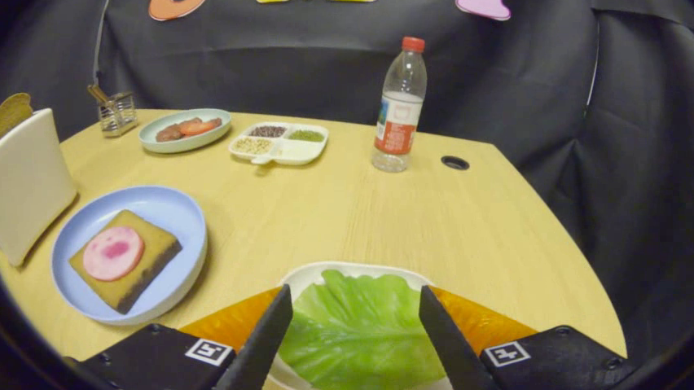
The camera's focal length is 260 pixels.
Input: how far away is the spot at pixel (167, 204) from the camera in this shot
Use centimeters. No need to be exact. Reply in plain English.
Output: The depth of the spot at pixel (167, 204) is 27 cm.
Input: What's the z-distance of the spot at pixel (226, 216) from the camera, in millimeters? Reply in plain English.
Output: The depth of the spot at pixel (226, 216) is 293 mm.
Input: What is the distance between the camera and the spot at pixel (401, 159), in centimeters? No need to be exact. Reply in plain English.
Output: Along the camera's viewing axis, the spot at pixel (401, 159) is 41 cm out.
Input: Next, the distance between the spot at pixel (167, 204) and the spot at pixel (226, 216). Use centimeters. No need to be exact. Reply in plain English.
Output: The spot at pixel (167, 204) and the spot at pixel (226, 216) sit about 8 cm from each other.
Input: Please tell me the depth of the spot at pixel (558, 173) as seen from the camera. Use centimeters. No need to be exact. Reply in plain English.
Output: The spot at pixel (558, 173) is at a depth of 68 cm.
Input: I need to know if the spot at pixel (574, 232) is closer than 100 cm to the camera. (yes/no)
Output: yes
